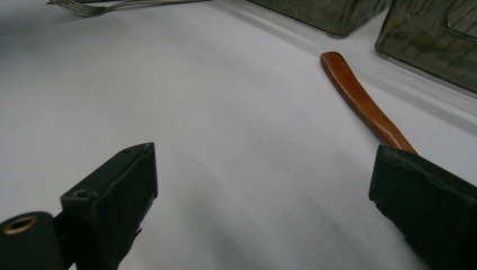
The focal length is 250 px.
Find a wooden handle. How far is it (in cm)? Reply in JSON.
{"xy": [339, 71], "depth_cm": 17.1}
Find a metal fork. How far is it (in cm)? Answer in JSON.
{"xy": [95, 12], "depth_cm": 28.2}
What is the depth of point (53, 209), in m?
0.13
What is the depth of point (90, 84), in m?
0.20
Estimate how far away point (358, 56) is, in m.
0.19
